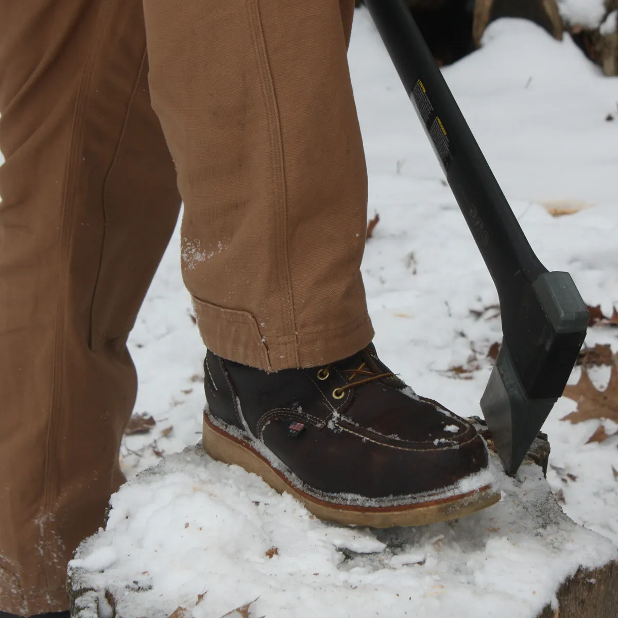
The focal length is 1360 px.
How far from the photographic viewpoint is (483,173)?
2121 mm

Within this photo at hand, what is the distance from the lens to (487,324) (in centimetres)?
439

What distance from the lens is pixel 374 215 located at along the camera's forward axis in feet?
18.1

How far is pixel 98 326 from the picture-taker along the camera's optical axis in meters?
2.67

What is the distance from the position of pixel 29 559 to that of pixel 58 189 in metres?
0.72

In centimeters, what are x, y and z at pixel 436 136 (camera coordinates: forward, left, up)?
(231, -22, 29)

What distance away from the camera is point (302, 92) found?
1.83m

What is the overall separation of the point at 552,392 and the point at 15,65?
1051mm

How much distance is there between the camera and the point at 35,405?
254 cm

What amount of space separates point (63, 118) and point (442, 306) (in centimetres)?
239

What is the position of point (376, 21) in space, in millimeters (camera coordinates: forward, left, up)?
(2584, -129, 547)

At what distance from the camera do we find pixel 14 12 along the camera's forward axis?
219 centimetres

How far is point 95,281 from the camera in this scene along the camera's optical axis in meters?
2.60

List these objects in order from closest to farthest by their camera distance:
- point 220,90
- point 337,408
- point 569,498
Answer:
point 220,90 < point 337,408 < point 569,498

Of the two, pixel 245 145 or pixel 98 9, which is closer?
pixel 245 145

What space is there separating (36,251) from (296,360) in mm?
687

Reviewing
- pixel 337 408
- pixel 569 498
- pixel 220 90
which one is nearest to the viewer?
pixel 220 90

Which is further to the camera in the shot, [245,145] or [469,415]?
[469,415]

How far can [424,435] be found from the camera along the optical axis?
2.03m

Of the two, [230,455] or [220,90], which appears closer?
[220,90]

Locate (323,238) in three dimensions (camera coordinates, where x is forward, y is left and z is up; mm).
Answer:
(1953, -21, 102)

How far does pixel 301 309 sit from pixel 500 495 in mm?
399

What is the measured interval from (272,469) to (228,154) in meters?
0.63
